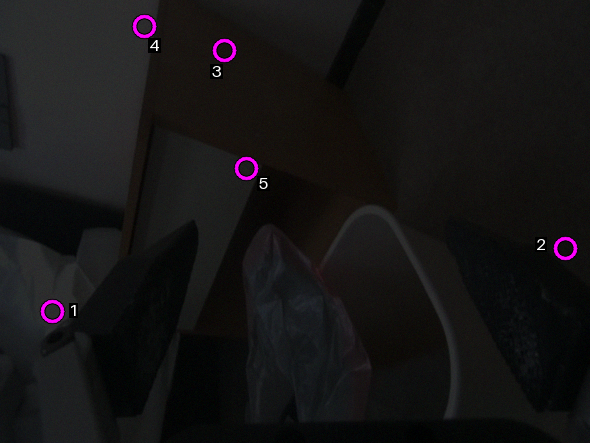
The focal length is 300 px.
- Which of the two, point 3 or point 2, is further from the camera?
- point 3
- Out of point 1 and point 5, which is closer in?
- point 5
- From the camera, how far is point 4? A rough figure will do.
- 60 centimetres
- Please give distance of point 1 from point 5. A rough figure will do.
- 54 centimetres
